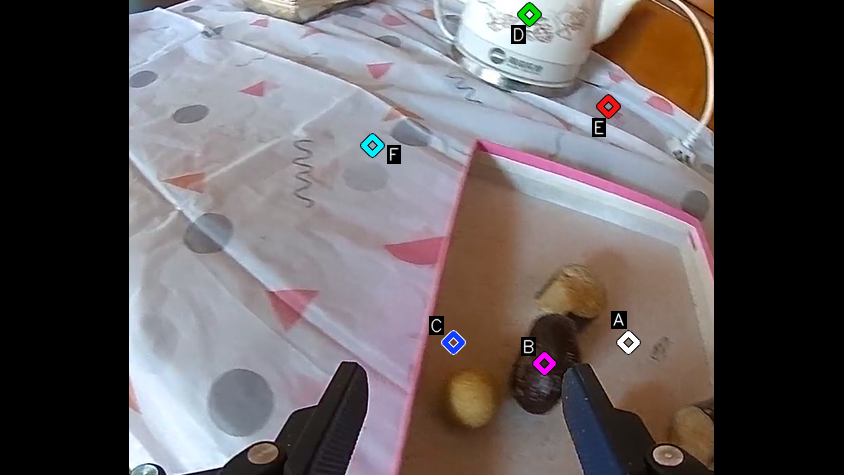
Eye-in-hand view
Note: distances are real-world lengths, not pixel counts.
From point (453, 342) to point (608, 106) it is 384 mm.
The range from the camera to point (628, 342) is 221 mm.
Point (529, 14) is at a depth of 363 mm.
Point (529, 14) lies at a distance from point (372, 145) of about 213 mm.
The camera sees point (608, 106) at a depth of 451 mm.
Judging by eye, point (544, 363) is 162 mm from the camera.
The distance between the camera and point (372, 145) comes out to 306 mm.
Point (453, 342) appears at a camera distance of 201 mm.
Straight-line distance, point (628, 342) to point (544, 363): 92 mm.
